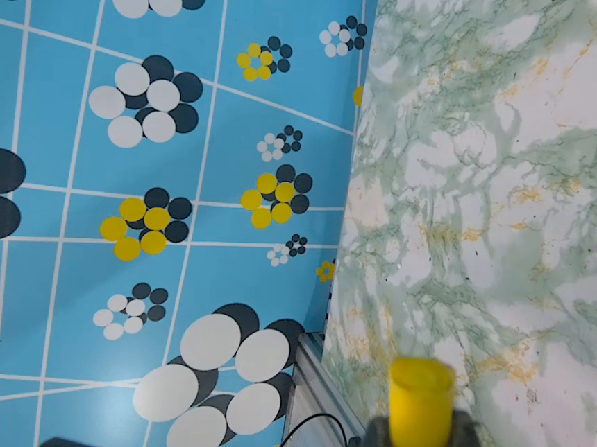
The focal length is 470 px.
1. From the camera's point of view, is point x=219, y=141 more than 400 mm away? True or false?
True.
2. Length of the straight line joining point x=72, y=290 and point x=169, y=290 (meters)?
Approx. 0.104 m.
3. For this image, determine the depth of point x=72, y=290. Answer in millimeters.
Approx. 645 mm.
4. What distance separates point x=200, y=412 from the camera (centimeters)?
Approx. 74.1 cm.
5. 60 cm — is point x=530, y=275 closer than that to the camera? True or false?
True.
